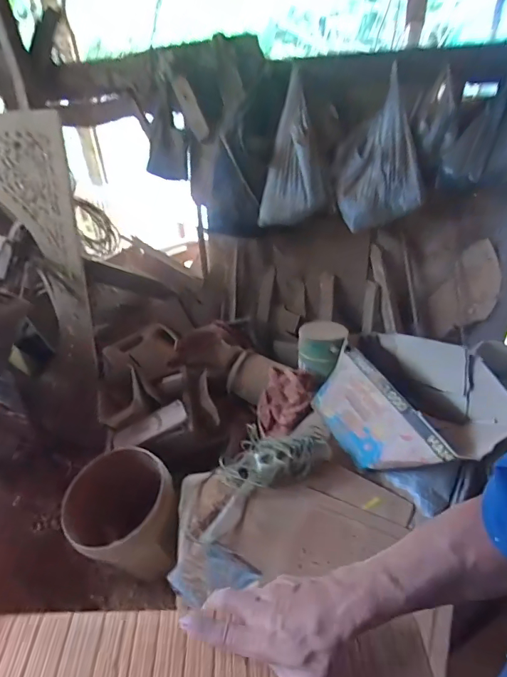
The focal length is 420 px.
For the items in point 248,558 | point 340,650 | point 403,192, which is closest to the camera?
point 340,650

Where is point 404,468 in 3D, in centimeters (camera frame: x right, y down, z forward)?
(41.2, 35.4, 114.6)

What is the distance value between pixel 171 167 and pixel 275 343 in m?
0.797

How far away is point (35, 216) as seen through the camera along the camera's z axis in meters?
1.510

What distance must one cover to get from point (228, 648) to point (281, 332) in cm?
142.0

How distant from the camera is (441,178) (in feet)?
4.172

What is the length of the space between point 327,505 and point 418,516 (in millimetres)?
232

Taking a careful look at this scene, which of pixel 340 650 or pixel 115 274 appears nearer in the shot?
pixel 340 650

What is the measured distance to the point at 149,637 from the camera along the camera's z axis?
0.413m

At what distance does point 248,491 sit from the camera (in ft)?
3.722

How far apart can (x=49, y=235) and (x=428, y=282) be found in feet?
4.732

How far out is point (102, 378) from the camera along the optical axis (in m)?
1.764

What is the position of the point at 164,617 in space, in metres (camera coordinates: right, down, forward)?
(-0.091, 0.284, 0.430)

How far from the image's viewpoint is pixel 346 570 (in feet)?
1.379

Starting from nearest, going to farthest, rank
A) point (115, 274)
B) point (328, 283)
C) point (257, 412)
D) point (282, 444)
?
point (282, 444), point (257, 412), point (328, 283), point (115, 274)

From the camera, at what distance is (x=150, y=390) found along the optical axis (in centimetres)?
155.9

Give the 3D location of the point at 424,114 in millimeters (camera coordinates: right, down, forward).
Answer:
(496, -652, 1226)

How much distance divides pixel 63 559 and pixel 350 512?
1047mm

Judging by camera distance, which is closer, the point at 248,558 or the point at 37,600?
the point at 248,558

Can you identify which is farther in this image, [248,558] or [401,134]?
[401,134]

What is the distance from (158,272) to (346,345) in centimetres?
99.0

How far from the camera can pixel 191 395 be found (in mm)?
1508

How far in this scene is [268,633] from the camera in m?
0.395
